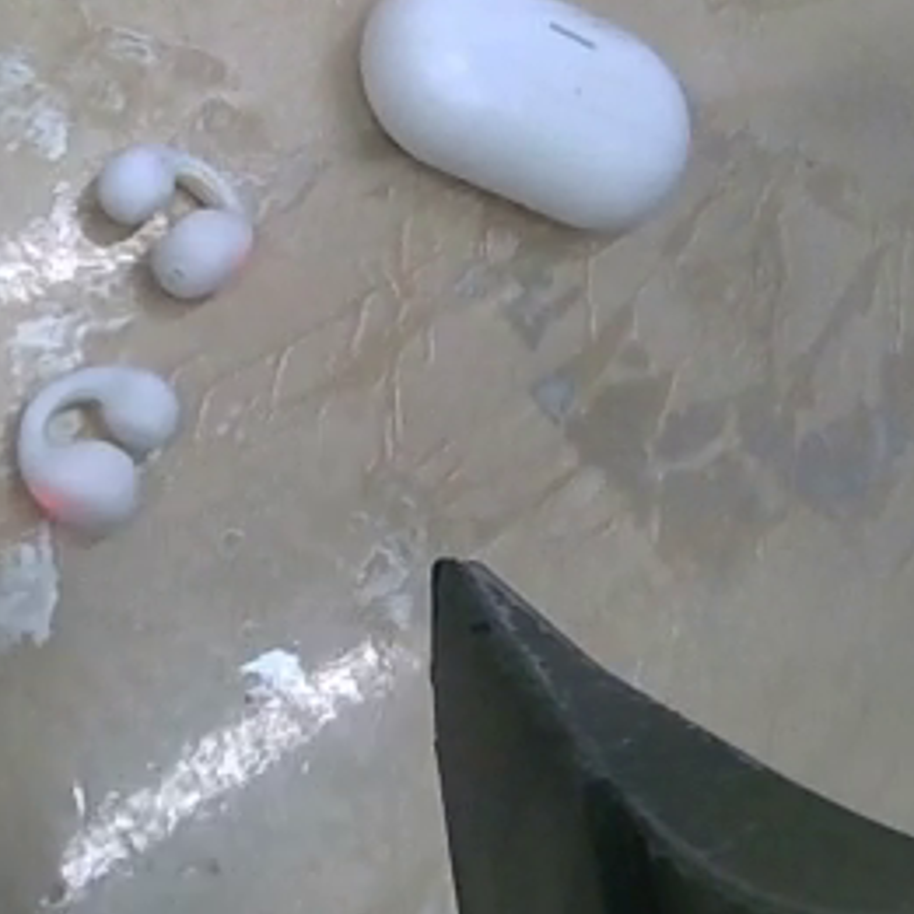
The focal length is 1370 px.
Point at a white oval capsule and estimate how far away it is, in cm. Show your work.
Pixel: (499, 82)
Edge pixels: (368, 21), (680, 172)
Size in the image = sqrt((680 - 368)**2 + (172 - 21)**2) = 347 px
True size ~ 6.5 cm
Depth = focal length * true size / size in the image = 1370 * 6.5 / 347 = 25.7 cm
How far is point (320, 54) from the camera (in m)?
0.254
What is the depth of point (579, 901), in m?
0.082
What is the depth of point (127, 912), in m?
0.212
